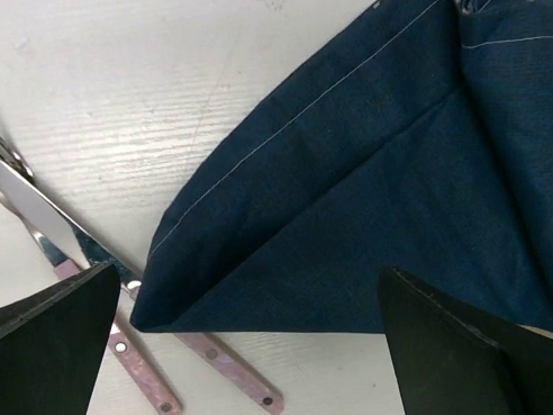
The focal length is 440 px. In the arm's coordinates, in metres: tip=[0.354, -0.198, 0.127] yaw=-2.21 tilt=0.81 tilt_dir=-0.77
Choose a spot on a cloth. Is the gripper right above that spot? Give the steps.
Cloth: at (446, 144)
Where the gripper would land: (231, 241)
Error right in the picture ≈ 0.128 m
Error up in the picture ≈ 0.056 m
Picture right, in the arm's axes = (cos(yaw), sin(yaw)) = (cos(-2.21), sin(-2.21)) = (-0.597, -0.803)
Picture up, in the arm's axes = (-sin(yaw), cos(yaw)) = (0.803, -0.597)
Move = error right · picture right + error up · picture up = 0.128 · (-0.597, -0.803) + 0.056 · (0.803, -0.597) = (-0.031, -0.136) m
Target = tip + move = (0.354, -0.198) + (-0.031, -0.136) = (0.323, -0.334) m
Length of the move = √((-0.031)² + (-0.136)²) = 0.139 m
Lined up (within 0.02 m)? 0.139 ≥ 0.02, so no
